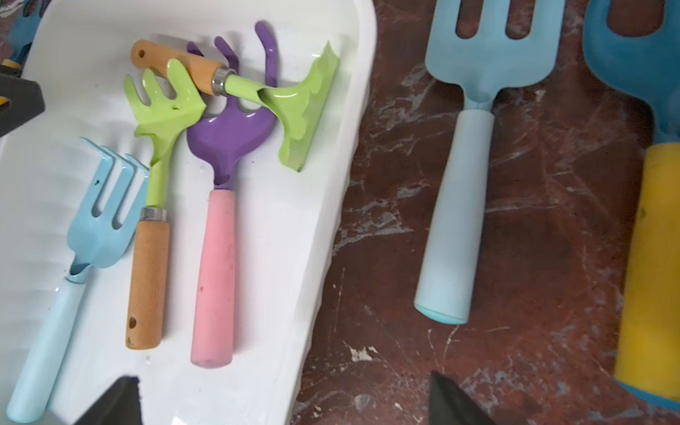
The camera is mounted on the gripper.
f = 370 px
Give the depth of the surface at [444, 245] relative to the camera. Roughly 19.9cm.
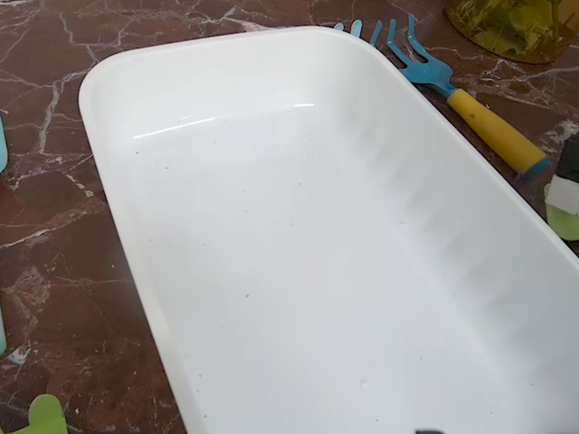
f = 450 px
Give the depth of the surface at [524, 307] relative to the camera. Roughly 33.2cm.
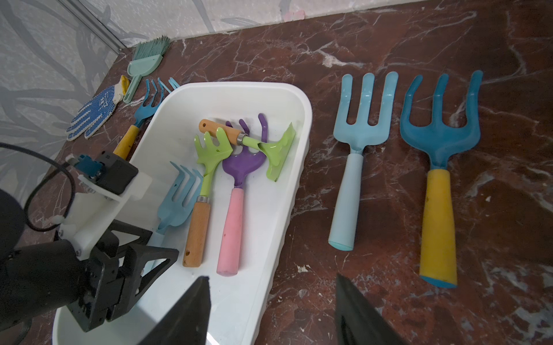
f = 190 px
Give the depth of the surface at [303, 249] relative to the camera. Roughly 23.1cm.
